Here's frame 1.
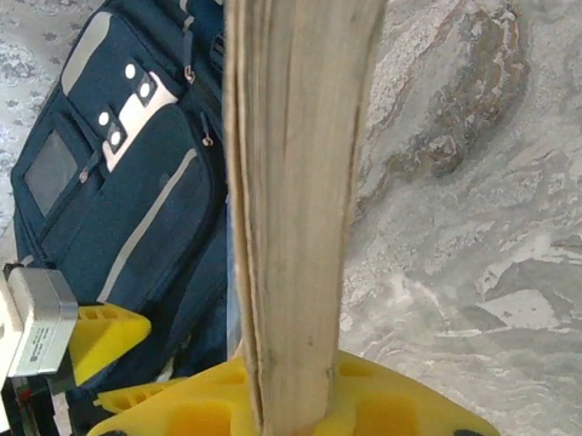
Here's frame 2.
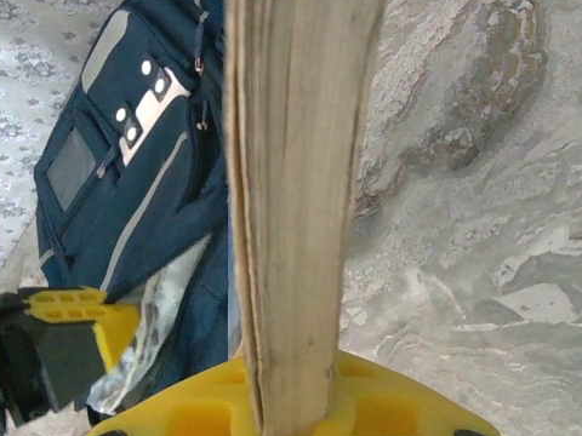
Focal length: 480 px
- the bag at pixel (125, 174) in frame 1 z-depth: 43.3 cm
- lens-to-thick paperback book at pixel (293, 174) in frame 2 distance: 6.1 cm
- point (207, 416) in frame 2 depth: 7.3 cm
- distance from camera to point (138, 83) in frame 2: 47.9 cm
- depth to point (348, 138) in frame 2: 6.2 cm
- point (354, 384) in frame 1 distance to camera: 7.7 cm
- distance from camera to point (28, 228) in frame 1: 54.6 cm
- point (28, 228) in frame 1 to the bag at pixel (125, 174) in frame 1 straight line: 19.8 cm
